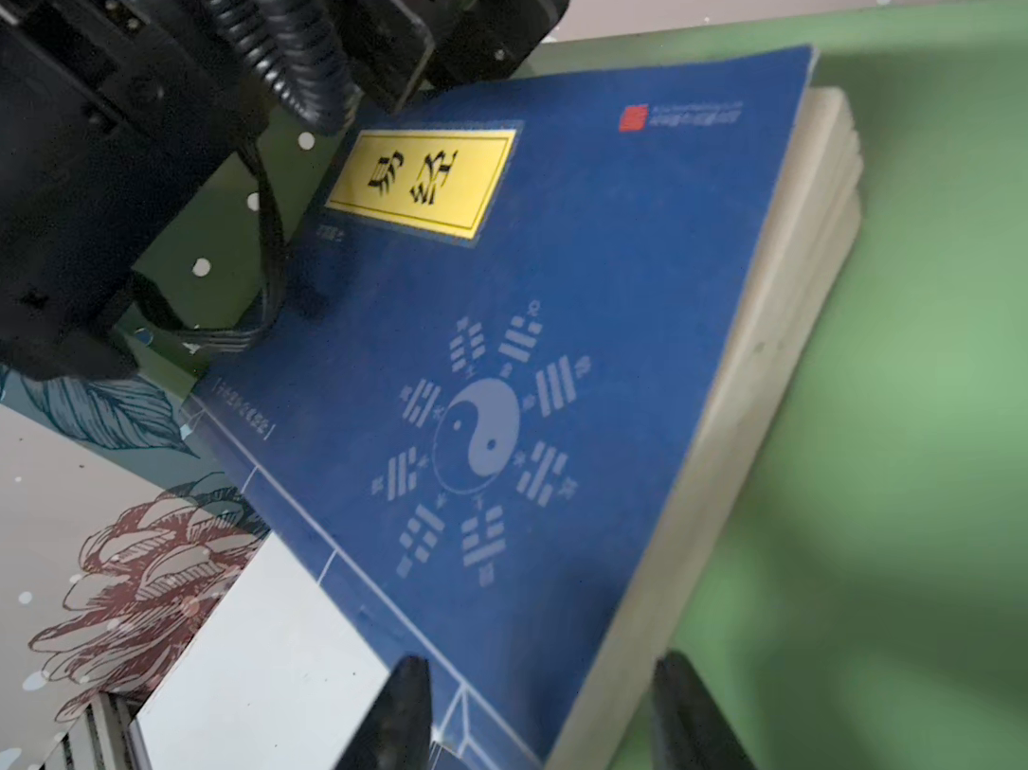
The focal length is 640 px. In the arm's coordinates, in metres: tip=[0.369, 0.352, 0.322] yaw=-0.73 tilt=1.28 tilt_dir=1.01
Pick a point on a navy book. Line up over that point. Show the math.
Navy book: at (519, 349)
Spot straight below the gripper: (566, 702)
Gap right in the image ≈ -0.004 m
Gap up in the image ≈ 0.064 m
Image right, in the arm's axes = (cos(yaw), sin(yaw)) = (cos(-0.73), sin(-0.73)) = (0.745, -0.667)
Image up, in the arm's axes = (-sin(yaw), cos(yaw)) = (0.667, 0.745)
Move = gap right × image right + gap up × image up = -0.004 × (0.745, -0.667) + 0.064 × (0.667, 0.745) = (0.040, 0.050) m
New position = tip + move = (0.369, 0.352) + (0.040, 0.050) = (0.409, 0.402) m
Distance to move = √(0.040² + 0.050²) = 0.064 m
Lined up already (within 0.02 m)? 0.064 ≥ 0.02, so no
